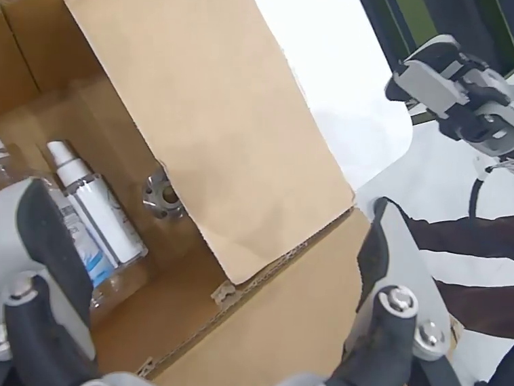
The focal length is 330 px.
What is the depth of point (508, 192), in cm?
156.6
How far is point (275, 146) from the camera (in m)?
0.240
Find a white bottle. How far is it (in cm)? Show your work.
Position in the image: (86, 190)
Edges: (55, 141), (132, 261)
Apparent size = √((132 - 55)² + (261 - 141)²) = 143 px
True size ≈ 14.0 cm
Distance = focal length · true size / apparent size = 330 · 14.0 / 143 = 32.3 cm
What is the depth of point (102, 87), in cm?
34.7
